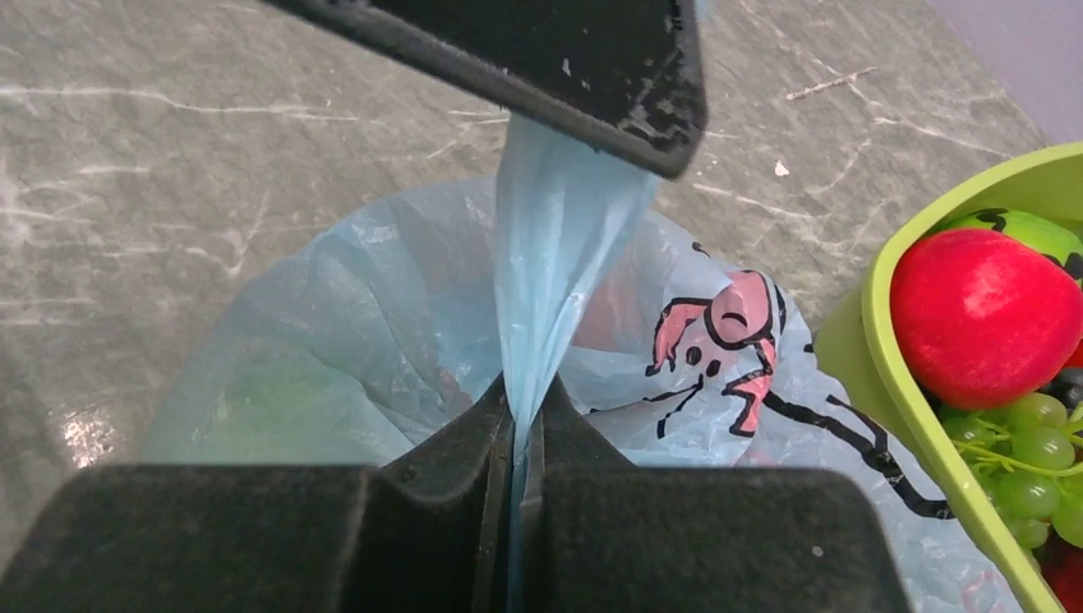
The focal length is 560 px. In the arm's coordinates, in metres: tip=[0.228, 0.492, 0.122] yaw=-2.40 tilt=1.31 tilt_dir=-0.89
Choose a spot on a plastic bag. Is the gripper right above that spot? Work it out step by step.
Plastic bag: at (348, 358)
Spot straight below the gripper: (530, 373)
Offset right in the picture ≈ -0.051 m
Offset up in the picture ≈ 0.007 m
Picture right, in the arm's axes = (cos(yaw), sin(yaw)) = (cos(-2.40), sin(-2.40)) = (-0.737, -0.675)
Picture up, in the arm's axes = (-sin(yaw), cos(yaw)) = (0.675, -0.737)
Move = offset right × picture right + offset up × picture up = -0.051 × (-0.737, -0.675) + 0.007 × (0.675, -0.737) = (0.042, 0.029) m
New position = tip + move = (0.228, 0.492) + (0.042, 0.029) = (0.270, 0.521) m
Length of the move = √(0.042² + 0.029²) = 0.051 m
Lined up (within 0.02 m)? 0.051 ≥ 0.02, so no
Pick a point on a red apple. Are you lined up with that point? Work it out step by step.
Red apple: at (986, 303)
Spot straight below the gripper: (530, 373)
Offset right in the picture ≈ 0.188 m
Offset up in the picture ≈ 0.048 m
Picture right, in the arm's axes = (cos(yaw), sin(yaw)) = (cos(-2.40), sin(-2.40)) = (-0.737, -0.675)
Picture up, in the arm's axes = (-sin(yaw), cos(yaw)) = (0.675, -0.737)
Move = offset right × picture right + offset up × picture up = 0.188 × (-0.737, -0.675) + 0.048 × (0.675, -0.737) = (-0.106, -0.162) m
New position = tip + move = (0.228, 0.492) + (-0.106, -0.162) = (0.122, 0.330) m
Length of the move = √((-0.106)² + (-0.162)²) = 0.194 m
Lined up (within 0.02 m)? 0.194 ≥ 0.02, so no
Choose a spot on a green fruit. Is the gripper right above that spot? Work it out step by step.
Green fruit: at (1050, 239)
Spot straight below the gripper: (530, 373)
Offset right in the picture ≈ 0.264 m
Offset up in the picture ≈ 0.099 m
Picture right, in the arm's axes = (cos(yaw), sin(yaw)) = (cos(-2.40), sin(-2.40)) = (-0.737, -0.675)
Picture up, in the arm's axes = (-sin(yaw), cos(yaw)) = (0.675, -0.737)
Move = offset right × picture right + offset up × picture up = 0.264 × (-0.737, -0.675) + 0.099 × (0.675, -0.737) = (-0.128, -0.251) m
New position = tip + move = (0.228, 0.492) + (-0.128, -0.251) = (0.100, 0.241) m
Length of the move = √((-0.128)² + (-0.251)²) = 0.282 m
Lined up (within 0.02 m)? 0.282 ≥ 0.02, so no
